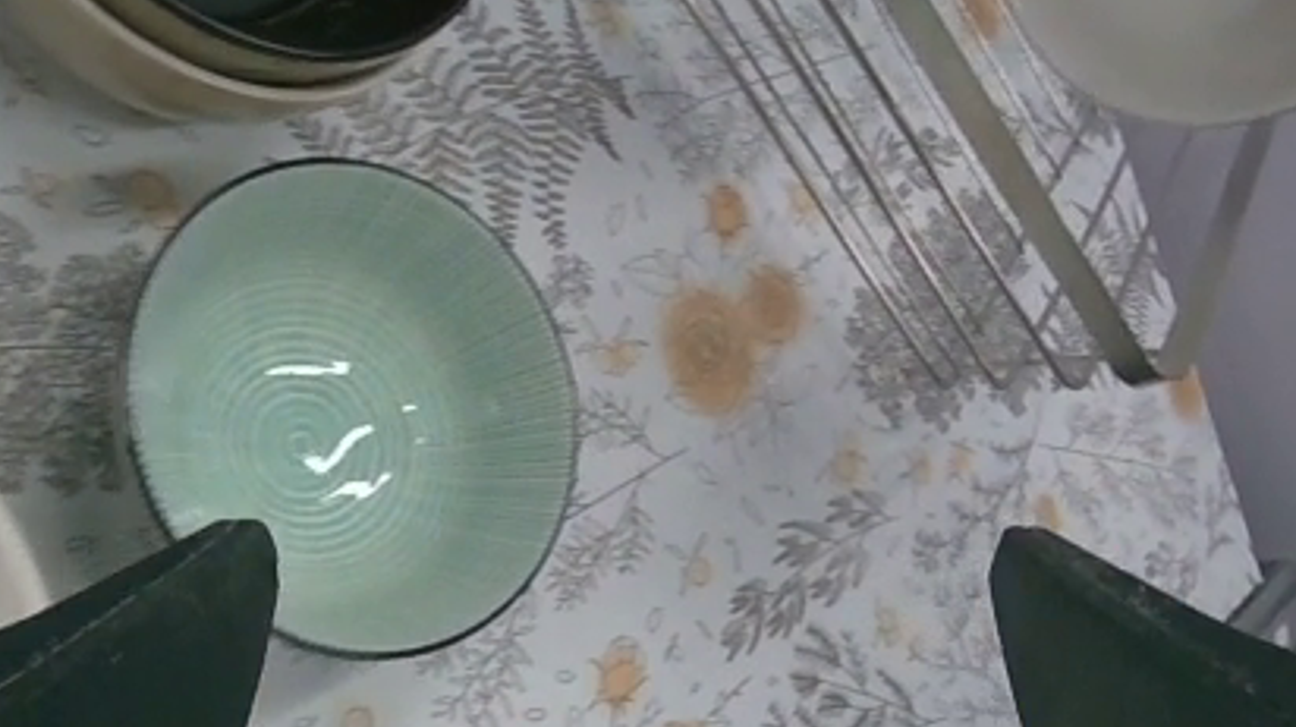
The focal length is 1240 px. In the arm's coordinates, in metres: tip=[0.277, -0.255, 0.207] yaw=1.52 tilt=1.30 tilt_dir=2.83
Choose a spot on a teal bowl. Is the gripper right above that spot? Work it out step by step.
Teal bowl: at (347, 369)
Going straight down, the gripper lands at: (93, 671)
Error right in the picture ≈ 0.040 m
Error up in the picture ≈ 0.074 m
Picture right, in the arm's axes = (cos(yaw), sin(yaw)) = (cos(1.52), sin(1.52)) = (0.051, 0.999)
Picture up, in the arm's axes = (-sin(yaw), cos(yaw)) = (-0.999, 0.051)
Move = error right · picture right + error up · picture up = 0.040 · (0.051, 0.999) + 0.074 · (-0.999, 0.051) = (-0.072, 0.044) m
New position = tip + move = (0.277, -0.255) + (-0.072, 0.044) = (0.205, -0.211) m
Length of the move = √((-0.072)² + 0.044²) = 0.084 m
Lined up (within 0.02 m)? 0.084 ≥ 0.02, so no
